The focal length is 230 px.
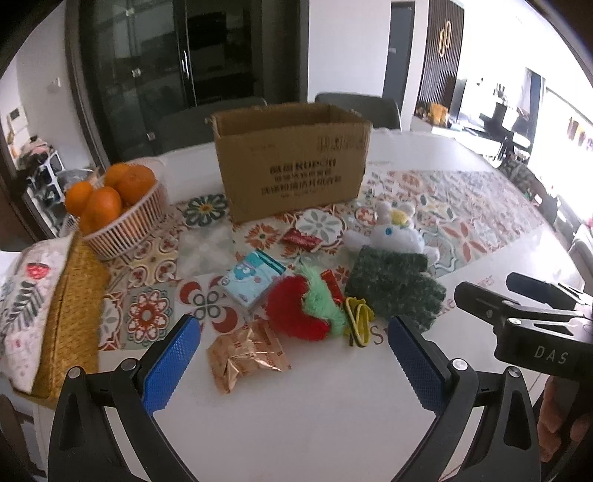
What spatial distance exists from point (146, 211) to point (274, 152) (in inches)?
9.21

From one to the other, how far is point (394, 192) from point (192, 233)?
0.399 m

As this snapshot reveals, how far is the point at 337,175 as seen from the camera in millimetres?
347

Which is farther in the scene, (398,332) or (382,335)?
(382,335)

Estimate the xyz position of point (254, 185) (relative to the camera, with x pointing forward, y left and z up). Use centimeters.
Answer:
(31.6, 5.7, 9.6)

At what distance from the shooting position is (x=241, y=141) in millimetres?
257

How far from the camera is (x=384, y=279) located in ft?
0.851

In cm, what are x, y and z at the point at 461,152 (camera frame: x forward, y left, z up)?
(66.4, -67.4, 40.1)

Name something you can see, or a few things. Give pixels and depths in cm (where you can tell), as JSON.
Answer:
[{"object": "open cardboard box", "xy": [293, 167], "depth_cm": 31.2}, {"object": "wicker tissue box", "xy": [74, 308]}, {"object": "red wrapper", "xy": [302, 239], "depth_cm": 32.2}, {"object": "light blue tissue pack", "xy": [252, 282], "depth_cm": 26.3}, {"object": "gold wrapper", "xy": [245, 356], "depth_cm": 20.0}, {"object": "yellow clip", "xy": [358, 323], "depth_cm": 23.7}]

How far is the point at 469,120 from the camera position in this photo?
2.209m

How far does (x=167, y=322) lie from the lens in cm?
25.4

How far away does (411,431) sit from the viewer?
6.59 inches

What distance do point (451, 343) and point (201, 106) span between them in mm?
810

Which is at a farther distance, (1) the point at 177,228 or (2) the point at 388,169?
(2) the point at 388,169

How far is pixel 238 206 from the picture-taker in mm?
337

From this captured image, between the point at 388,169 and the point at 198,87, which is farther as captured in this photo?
the point at 198,87

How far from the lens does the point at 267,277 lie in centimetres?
26.9

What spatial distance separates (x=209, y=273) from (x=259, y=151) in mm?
180
